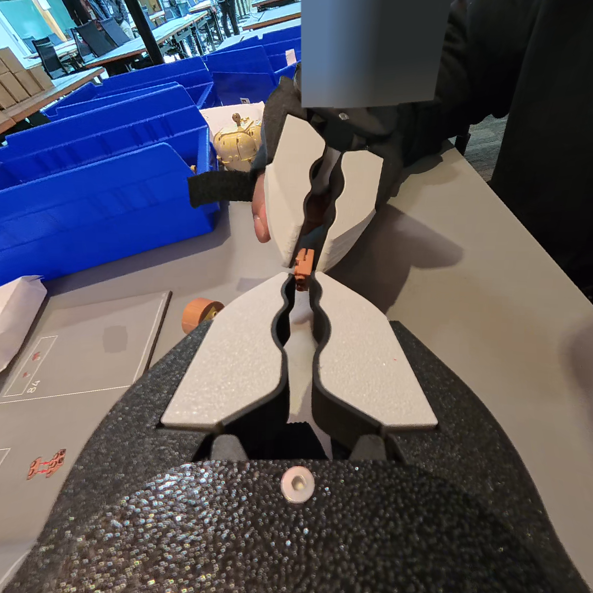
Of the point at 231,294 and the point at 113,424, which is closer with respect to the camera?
the point at 113,424

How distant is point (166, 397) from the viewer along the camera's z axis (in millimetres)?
69

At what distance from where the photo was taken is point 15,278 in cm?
30.8

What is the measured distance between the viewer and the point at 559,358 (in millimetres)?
160

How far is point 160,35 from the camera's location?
10.494 ft

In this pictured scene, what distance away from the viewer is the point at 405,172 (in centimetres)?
31.9

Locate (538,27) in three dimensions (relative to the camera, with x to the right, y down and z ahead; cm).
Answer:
(19.0, -21.2, 21.1)

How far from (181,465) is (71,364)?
241 millimetres

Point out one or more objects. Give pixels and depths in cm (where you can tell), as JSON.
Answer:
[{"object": "gold-coloured round model", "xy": [237, 145], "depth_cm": 31.8}, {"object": "white paper bag", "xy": [1, 321], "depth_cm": 24.7}, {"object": "grey instruction sheet", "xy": [92, 353], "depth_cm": 23.5}, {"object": "grey table", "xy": [435, 289], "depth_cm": 20.9}, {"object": "orange-brown cylinder", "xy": [196, 314]}]

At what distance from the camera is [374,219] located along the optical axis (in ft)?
0.904

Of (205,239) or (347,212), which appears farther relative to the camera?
(205,239)

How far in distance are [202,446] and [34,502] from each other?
19.4 centimetres

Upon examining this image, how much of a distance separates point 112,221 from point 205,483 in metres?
0.306

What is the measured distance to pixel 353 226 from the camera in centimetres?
14.9

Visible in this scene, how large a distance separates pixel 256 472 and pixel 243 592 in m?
0.015

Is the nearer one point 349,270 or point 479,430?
point 479,430

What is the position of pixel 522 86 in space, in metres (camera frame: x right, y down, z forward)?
(0.197, -0.184, 0.235)

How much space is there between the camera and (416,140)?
0.304m
